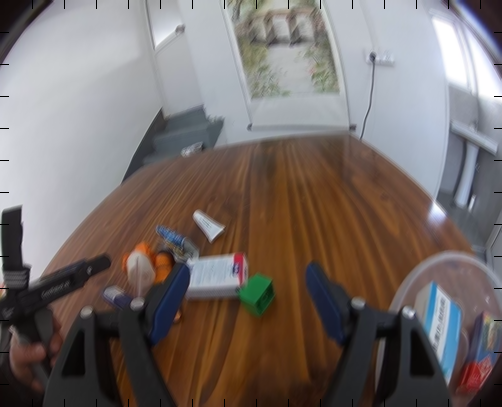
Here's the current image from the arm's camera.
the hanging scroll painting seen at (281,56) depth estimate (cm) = 91.3
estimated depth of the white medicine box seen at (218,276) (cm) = 20.5
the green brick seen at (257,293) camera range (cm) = 17.1
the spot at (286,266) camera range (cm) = 22.9
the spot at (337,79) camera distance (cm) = 83.1
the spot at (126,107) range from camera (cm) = 145.6
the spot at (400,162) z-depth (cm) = 87.7
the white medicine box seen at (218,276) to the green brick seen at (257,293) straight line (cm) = 5.4
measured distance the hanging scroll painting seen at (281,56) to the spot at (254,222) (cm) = 120.8
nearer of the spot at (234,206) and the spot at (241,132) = spot at (234,206)
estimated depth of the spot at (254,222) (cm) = 31.1
